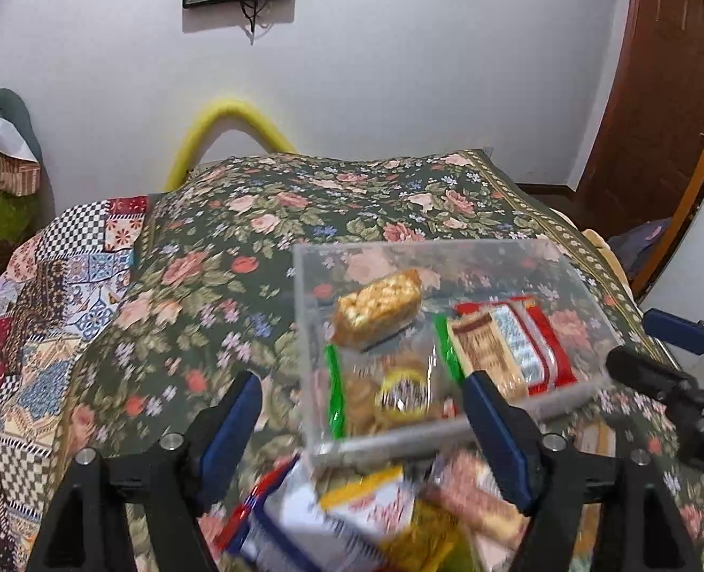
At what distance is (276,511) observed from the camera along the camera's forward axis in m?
0.156

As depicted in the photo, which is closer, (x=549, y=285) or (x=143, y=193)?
(x=549, y=285)

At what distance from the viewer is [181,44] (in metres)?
0.828

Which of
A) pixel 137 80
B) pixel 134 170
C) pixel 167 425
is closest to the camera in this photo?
pixel 167 425

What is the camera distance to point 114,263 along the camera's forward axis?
60.5cm

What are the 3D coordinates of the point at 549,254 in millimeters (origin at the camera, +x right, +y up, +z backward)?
(199, 32, -288)

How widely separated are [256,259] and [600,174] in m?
2.194

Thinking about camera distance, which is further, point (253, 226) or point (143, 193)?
point (143, 193)

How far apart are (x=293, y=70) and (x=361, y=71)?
0.272 m

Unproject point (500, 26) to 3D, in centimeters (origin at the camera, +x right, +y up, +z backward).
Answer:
(66.4, 119.9, -104.5)

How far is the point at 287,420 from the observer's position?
23.3cm

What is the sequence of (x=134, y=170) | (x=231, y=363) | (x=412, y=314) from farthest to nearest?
(x=134, y=170) → (x=412, y=314) → (x=231, y=363)

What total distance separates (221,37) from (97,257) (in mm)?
881

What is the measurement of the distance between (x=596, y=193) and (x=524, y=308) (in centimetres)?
205.4

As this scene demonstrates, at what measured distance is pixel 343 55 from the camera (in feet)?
3.448

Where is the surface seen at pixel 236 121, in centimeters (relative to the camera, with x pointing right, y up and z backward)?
(-45.9, 64.2, -111.8)

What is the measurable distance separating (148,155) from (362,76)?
92.3cm

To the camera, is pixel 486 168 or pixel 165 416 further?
pixel 486 168

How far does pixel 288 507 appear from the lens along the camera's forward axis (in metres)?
0.157

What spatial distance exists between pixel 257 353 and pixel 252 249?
0.425 ft

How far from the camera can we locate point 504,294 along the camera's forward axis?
13.03 inches

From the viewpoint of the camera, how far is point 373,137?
4.431ft

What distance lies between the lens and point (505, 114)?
140.5cm
